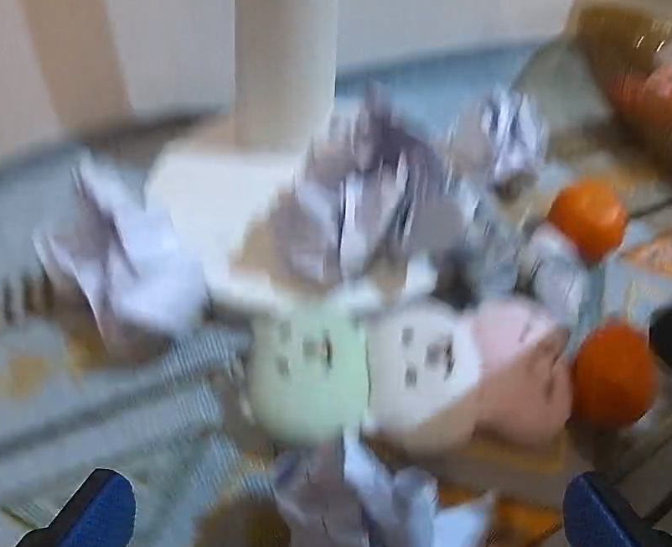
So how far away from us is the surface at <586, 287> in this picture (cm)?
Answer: 21.4 cm
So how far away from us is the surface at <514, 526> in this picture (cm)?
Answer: 13.8 cm
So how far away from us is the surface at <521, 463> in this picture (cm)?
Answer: 15.3 cm
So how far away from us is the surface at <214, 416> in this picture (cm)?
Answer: 15.9 cm
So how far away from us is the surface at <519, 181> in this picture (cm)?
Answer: 23.9 cm
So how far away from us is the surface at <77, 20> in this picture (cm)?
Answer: 20.4 cm
